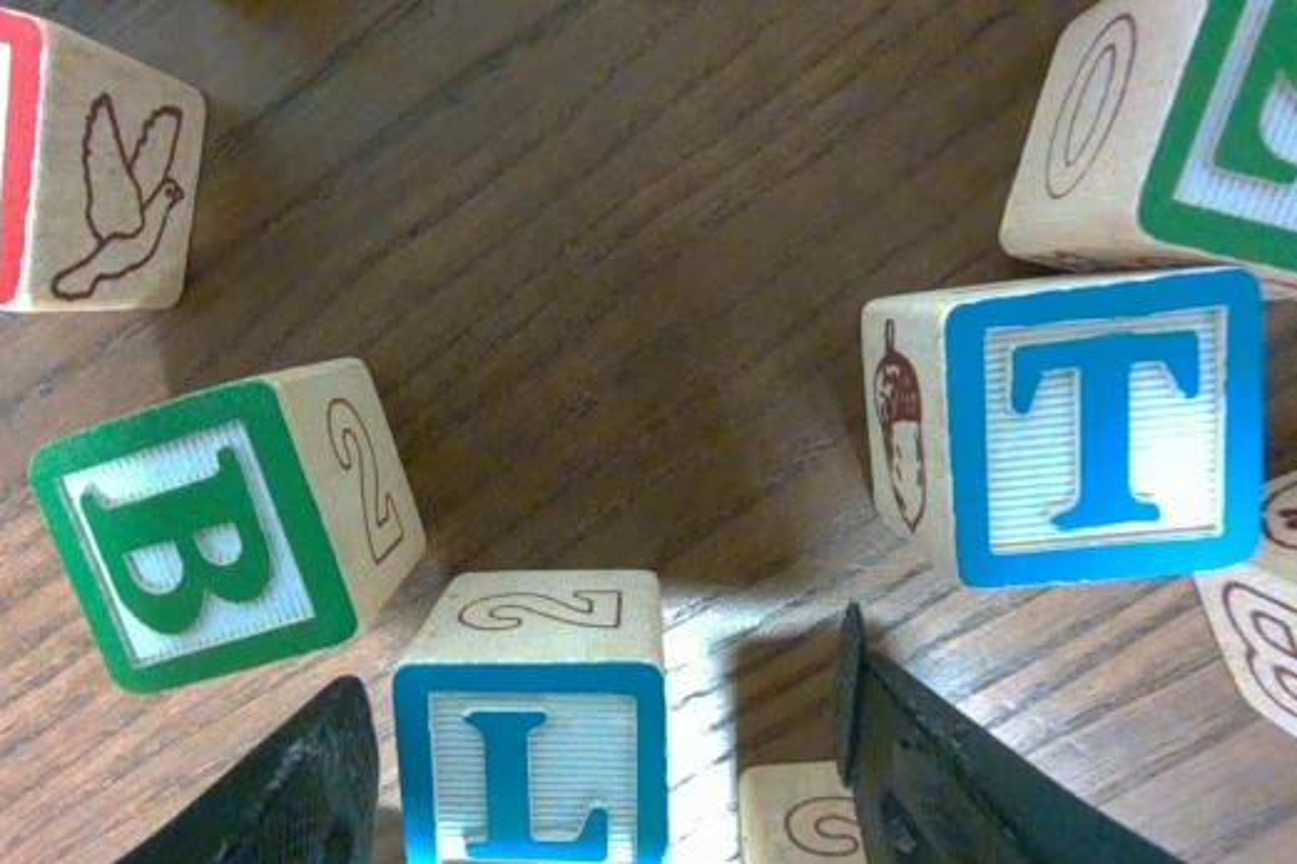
> How much is the width of the cube near [230, 501]?
Approximately 3.9 cm.
> So how far away from us is the cube near [230, 501] in this picture?
It's 8.4 cm away.
